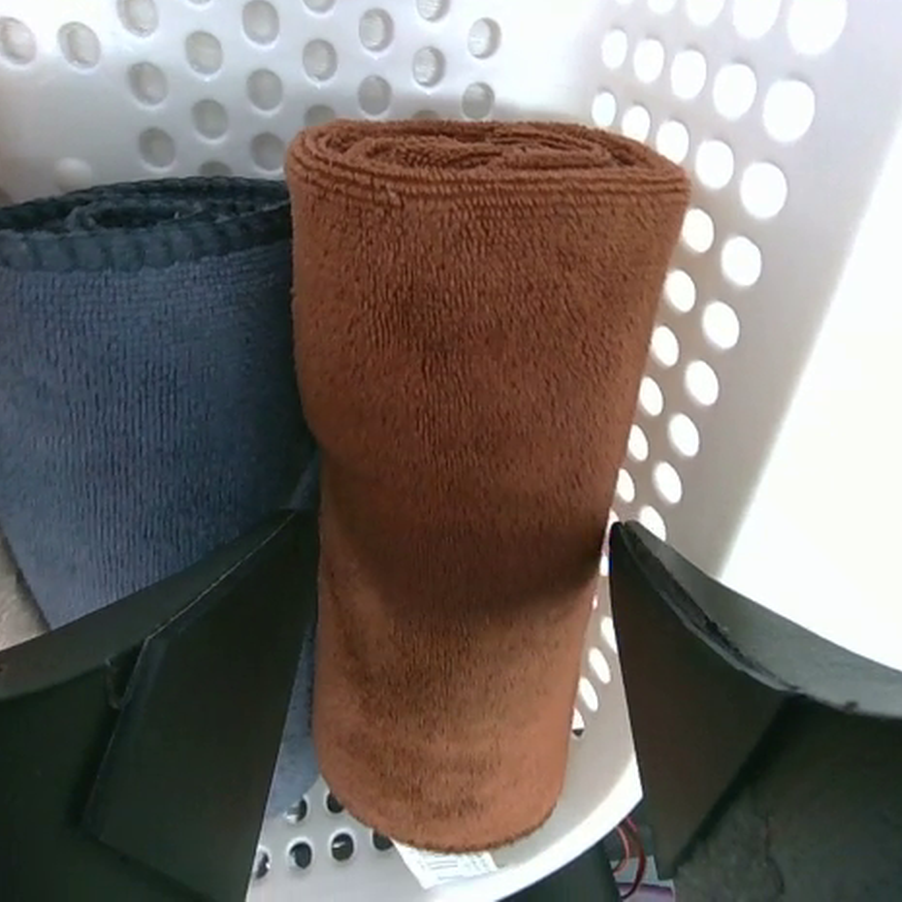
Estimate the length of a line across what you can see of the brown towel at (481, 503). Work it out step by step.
Physical size: about 15.2 cm
Endpoints: (476, 849), (488, 125)
Size in pixels = sqrt((488 - 476)^2 + (849 - 125)^2) = 724 px
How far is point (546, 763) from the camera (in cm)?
17.1
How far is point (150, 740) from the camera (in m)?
0.079
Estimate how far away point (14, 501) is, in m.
0.134
